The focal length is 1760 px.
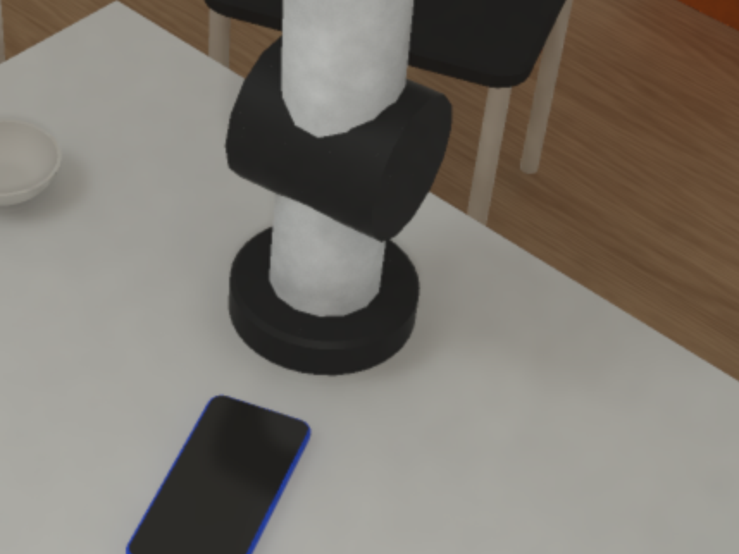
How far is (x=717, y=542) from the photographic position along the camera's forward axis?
3.909ft

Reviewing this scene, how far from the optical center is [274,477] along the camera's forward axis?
1185 millimetres

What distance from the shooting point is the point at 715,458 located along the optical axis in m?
1.25

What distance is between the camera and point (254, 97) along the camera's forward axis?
1167 millimetres

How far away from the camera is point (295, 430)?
121.7 centimetres

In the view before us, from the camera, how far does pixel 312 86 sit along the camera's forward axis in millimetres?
1124

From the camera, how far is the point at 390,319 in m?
1.27

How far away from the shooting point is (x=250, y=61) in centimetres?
293.5

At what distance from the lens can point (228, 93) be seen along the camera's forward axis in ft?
4.91

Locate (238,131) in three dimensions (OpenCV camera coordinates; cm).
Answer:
(-8.7, -9.7, 117.5)
